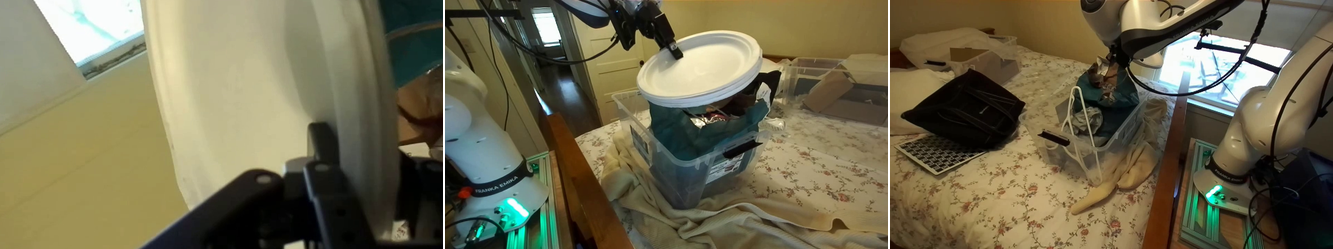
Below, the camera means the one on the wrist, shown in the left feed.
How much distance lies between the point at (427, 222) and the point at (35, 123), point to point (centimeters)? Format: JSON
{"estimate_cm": 97.4}
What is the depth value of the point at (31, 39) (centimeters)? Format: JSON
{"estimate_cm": 92.6}
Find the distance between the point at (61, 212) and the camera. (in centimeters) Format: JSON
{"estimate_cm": 98.3}
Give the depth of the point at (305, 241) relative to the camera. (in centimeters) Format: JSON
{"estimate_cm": 12.7}
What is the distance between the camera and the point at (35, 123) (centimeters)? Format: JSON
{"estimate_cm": 95.5}
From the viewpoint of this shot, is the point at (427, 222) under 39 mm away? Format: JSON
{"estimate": false}
